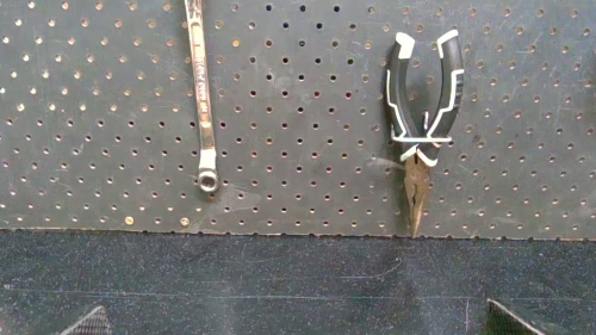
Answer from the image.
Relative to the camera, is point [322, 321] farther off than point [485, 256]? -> Nope
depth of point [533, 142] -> About 336 mm
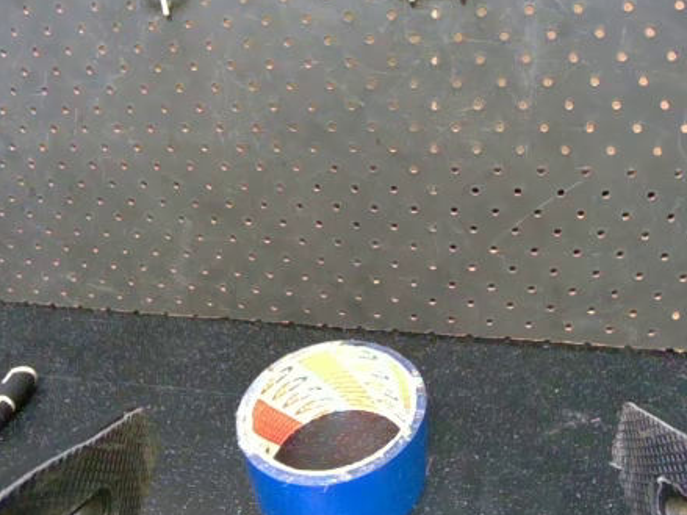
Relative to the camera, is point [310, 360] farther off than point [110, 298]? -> Nope
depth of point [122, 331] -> About 400 mm
